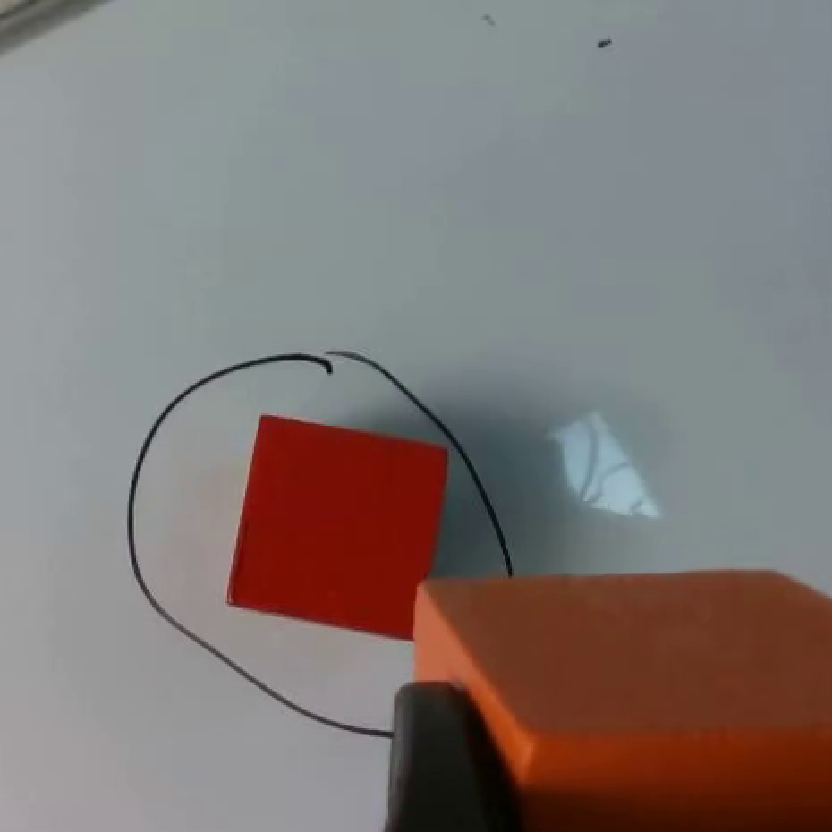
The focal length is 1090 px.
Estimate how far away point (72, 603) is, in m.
0.322
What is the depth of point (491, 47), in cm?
36.2
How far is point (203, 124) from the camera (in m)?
0.357
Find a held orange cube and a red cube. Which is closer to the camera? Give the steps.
Held orange cube: pixel (645, 700), depth ≈ 10.1 cm
Red cube: pixel (340, 523), depth ≈ 27.0 cm
Comparison: 10.1 < 27.0
Closer to the camera: held orange cube
